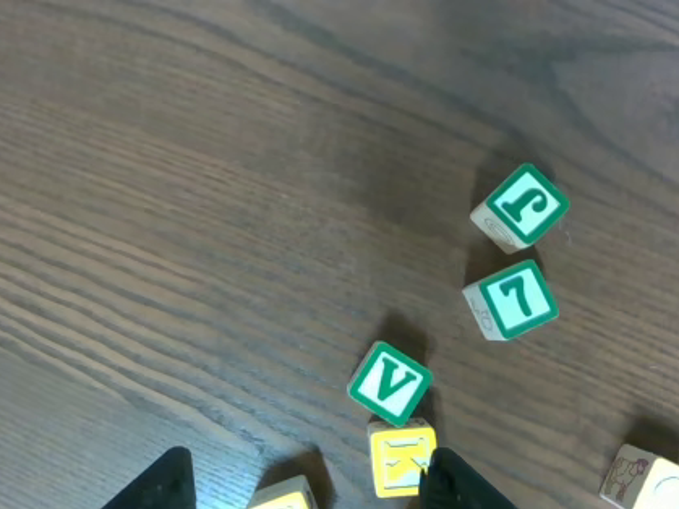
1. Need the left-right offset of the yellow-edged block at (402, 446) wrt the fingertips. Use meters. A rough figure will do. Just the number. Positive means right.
0.05
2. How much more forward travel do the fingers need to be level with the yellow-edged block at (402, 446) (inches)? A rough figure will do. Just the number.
5
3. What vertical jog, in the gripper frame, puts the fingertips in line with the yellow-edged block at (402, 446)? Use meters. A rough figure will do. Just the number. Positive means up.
-0.10
